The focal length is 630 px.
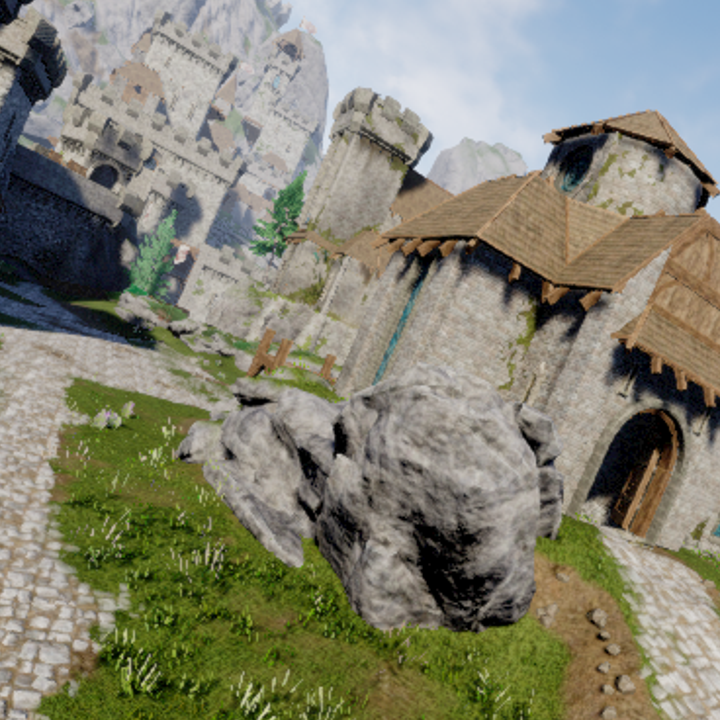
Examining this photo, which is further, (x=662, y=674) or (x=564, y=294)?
(x=564, y=294)

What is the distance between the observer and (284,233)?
68166mm

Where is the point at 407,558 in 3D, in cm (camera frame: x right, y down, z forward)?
(104, 406, 1263)

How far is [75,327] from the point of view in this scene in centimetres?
4201

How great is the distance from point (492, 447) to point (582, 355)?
20.6ft

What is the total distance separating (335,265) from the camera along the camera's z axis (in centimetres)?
5874

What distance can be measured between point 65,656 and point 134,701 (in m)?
1.27

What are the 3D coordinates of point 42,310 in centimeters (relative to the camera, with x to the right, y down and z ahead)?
(-2074, -326, 4473)

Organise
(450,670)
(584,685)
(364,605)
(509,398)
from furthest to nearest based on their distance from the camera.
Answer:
1. (509,398)
2. (364,605)
3. (450,670)
4. (584,685)

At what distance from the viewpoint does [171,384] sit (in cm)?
3486

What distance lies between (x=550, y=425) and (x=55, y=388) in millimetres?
19219

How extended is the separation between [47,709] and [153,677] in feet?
5.49

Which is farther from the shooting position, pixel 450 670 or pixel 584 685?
pixel 450 670

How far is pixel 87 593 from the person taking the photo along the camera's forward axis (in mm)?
11660

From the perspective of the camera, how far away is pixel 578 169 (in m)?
21.7

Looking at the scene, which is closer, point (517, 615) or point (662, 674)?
point (662, 674)

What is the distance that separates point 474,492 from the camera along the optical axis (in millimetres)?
11095

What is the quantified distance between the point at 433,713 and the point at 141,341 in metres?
39.5

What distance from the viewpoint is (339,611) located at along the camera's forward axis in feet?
43.3

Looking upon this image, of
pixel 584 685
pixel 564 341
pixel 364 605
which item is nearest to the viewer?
pixel 584 685

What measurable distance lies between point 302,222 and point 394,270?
42.8 metres

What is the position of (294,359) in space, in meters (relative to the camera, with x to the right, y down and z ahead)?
(-4.47, -0.05, 46.61)

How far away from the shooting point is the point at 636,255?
16604mm
